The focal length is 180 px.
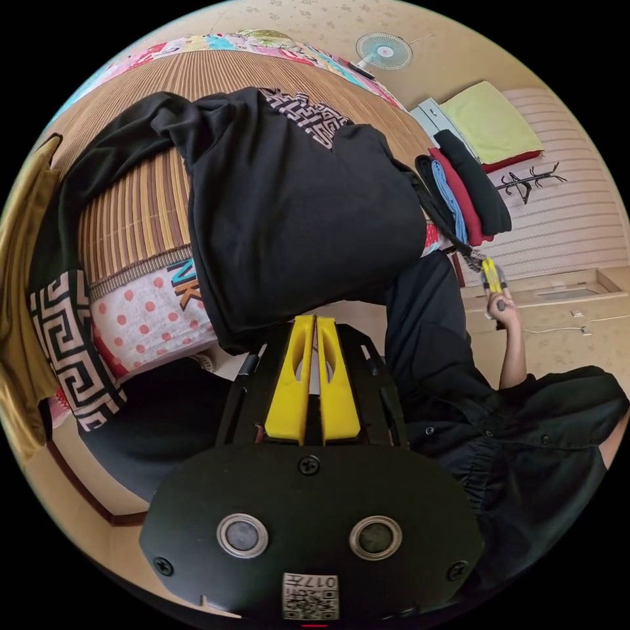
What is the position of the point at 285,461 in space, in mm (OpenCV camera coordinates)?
(-10, 42, 46)

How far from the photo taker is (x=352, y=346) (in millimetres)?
100

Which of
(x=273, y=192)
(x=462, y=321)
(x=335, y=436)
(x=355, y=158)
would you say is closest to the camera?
(x=335, y=436)

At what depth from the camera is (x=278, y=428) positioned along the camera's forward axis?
61 millimetres

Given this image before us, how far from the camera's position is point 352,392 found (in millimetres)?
76

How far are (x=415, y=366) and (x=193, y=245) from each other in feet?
1.471

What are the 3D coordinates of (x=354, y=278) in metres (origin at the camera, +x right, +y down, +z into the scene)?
(0.062, -0.073, 0.300)

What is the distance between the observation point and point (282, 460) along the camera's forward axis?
0.154ft

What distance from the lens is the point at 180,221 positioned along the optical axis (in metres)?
0.133

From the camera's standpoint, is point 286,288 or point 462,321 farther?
point 462,321

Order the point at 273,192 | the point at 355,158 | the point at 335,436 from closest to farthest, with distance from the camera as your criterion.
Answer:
1. the point at 335,436
2. the point at 273,192
3. the point at 355,158

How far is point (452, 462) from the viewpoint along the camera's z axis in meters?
0.184

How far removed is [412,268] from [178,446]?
622 mm

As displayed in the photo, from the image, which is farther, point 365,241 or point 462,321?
point 462,321

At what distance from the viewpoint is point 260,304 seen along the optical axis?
0.206m

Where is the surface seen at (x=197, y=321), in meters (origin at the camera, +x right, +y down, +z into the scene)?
(-0.123, -0.001, 0.167)

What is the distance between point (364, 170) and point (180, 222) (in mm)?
290

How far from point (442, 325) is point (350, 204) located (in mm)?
366

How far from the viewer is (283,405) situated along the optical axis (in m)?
0.069

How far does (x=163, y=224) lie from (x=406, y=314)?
518 mm

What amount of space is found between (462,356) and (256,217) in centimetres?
50.7

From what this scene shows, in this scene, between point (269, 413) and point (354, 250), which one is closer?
point (269, 413)

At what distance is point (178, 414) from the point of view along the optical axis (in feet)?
0.548
